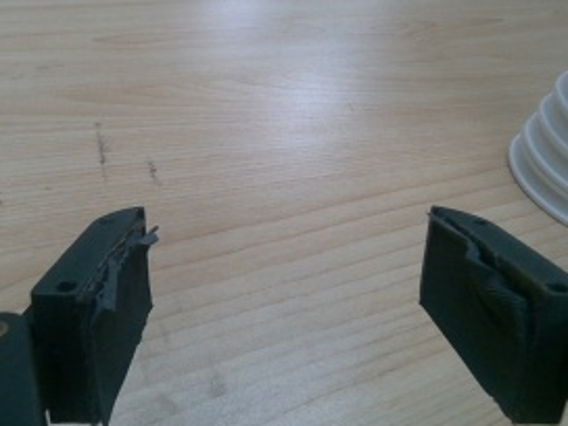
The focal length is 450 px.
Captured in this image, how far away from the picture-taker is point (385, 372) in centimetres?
16.1

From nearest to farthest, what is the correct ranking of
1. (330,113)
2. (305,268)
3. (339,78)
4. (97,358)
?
1. (97,358)
2. (305,268)
3. (330,113)
4. (339,78)

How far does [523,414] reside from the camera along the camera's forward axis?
77 mm

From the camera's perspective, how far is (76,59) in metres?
0.247

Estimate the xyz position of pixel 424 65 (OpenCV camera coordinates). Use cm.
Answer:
(9.5, -10.0, 31.8)

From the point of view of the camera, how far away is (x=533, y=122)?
0.245 m

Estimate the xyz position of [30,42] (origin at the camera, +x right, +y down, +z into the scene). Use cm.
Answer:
(-14.8, -10.0, 25.0)

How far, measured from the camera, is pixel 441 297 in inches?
3.90

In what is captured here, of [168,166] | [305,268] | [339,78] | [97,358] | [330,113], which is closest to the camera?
[97,358]

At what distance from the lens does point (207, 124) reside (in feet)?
0.760

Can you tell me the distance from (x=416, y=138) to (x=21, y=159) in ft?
0.661

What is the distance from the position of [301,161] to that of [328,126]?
3.6 cm

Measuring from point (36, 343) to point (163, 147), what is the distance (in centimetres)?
16.0

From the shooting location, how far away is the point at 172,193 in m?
0.195

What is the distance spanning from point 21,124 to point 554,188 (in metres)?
0.256

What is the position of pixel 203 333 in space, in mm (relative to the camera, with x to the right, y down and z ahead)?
(-28, 42, 155)

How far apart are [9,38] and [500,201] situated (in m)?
0.284

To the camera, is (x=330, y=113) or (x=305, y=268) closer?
(x=305, y=268)

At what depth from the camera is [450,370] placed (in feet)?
0.548

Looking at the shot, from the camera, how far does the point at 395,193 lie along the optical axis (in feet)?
0.736

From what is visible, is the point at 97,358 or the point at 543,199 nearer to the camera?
the point at 97,358

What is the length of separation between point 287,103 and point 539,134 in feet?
0.422

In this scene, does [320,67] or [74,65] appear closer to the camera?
[74,65]
